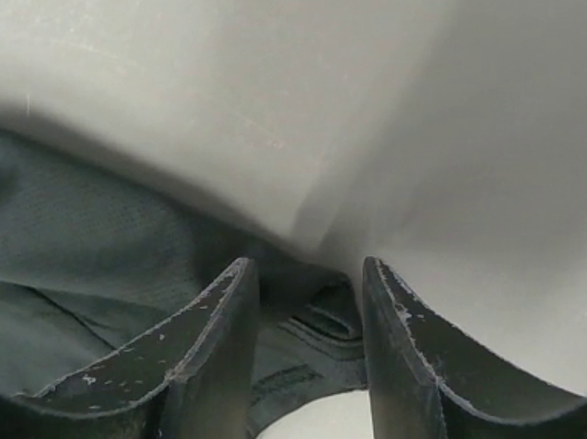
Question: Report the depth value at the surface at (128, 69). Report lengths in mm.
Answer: 163 millimetres

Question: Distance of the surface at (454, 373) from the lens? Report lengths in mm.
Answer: 81 millimetres

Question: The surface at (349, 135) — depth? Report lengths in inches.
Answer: 5.9 inches

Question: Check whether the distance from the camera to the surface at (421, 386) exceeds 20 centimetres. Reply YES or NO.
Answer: NO

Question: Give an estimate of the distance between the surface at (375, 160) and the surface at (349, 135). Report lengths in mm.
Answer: 9 millimetres

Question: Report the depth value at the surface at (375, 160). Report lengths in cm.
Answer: 15.1 centimetres

